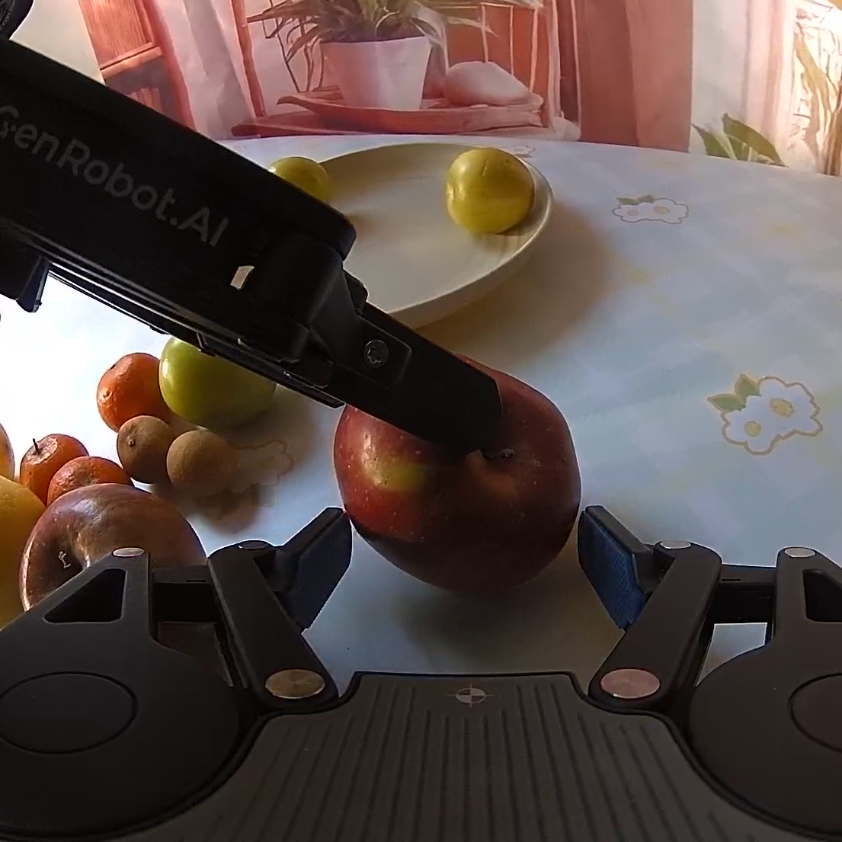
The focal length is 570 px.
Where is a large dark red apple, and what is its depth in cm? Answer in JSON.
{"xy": [479, 523], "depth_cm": 11.9}
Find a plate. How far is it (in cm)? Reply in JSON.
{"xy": [420, 265], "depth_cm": 29.1}
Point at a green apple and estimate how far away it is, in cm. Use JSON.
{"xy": [212, 392], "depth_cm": 20.8}
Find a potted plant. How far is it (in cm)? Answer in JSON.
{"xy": [377, 1], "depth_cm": 48.6}
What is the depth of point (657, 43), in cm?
43.3
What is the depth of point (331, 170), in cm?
36.0
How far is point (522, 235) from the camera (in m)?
0.291
